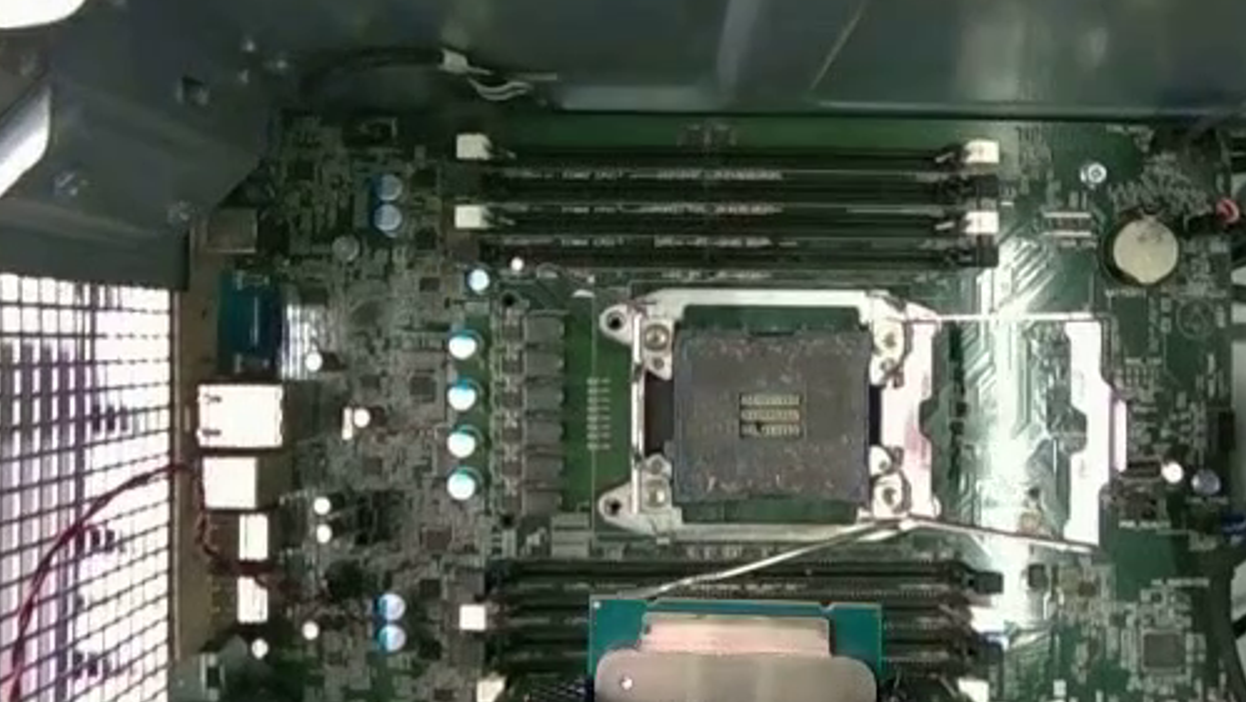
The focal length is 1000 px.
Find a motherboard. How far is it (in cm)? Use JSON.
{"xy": [595, 355], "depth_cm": 29.9}
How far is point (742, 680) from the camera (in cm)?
14.9
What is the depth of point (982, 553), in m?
0.30
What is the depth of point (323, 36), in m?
0.23
